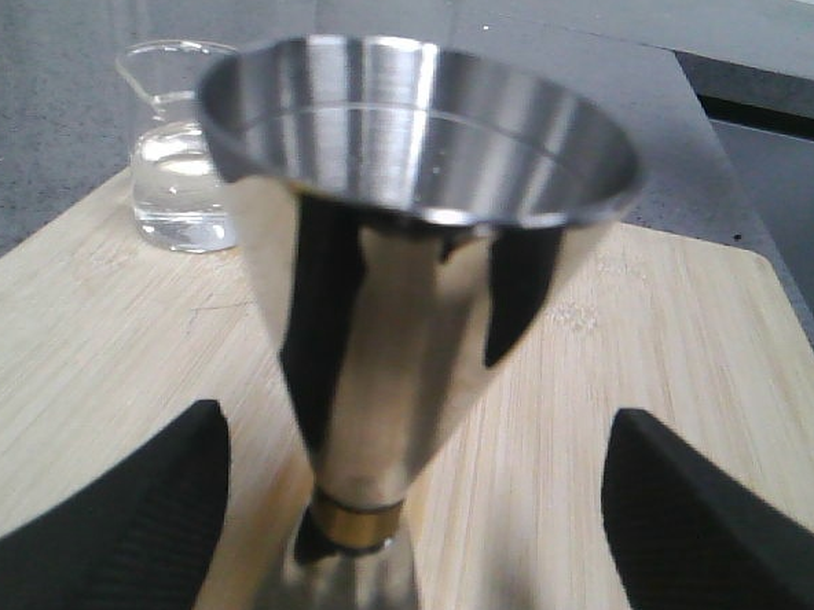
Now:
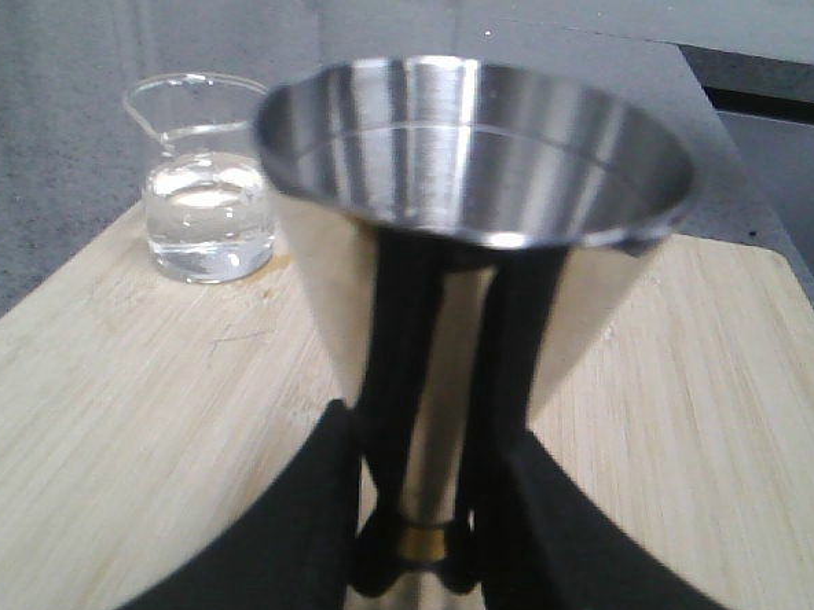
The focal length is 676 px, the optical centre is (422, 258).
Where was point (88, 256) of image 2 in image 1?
[71, 218]
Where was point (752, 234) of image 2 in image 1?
[737, 237]
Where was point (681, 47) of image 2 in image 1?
[676, 53]
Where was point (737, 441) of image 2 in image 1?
[713, 433]
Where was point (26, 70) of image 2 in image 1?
[17, 35]
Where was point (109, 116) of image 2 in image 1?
[99, 84]
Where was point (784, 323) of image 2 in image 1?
[764, 322]
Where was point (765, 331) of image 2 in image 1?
[745, 329]
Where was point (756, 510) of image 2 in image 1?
hidden
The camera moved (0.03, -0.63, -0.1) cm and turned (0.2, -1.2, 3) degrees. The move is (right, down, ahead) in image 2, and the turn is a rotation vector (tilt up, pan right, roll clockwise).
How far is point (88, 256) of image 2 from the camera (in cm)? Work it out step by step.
In image 1: (71, 218)
Lens distortion: small
Corrected for the turn = (71, 218) rotated by (-0.2, 1.2, -3) degrees = (87, 239)
Disparity in y = 239 − 256 = -17 px
Pixels from centre = 239 − 258 = -19 px
Depth = (focal length × move down − pixels from centre × move ahead) / disparity = (676 × (-0.63) − (-19) × (-0.1)) / (-17) = (-425.88 − 1.9) / (-17) = -427.78 / (-17) = 25.2 cm
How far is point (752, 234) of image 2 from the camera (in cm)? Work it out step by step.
In image 1: (737, 237)
Lens distortion: small
Corrected for the turn = (737, 237) rotated by (-0.2, 1.2, -3) degrees = (753, 222)
Disparity in y = 222 − 234 = -12 px
Pixels from centre = 222 − 258 = -36 px
Depth = (focal length × move down − pixels from centre × move ahead) / disparity = (676 × (-0.63) − (-36) × (-0.1)) / (-12) = (-425.88 − 3.6) / (-12) = -429.48 / (-12) = 35.8 cm
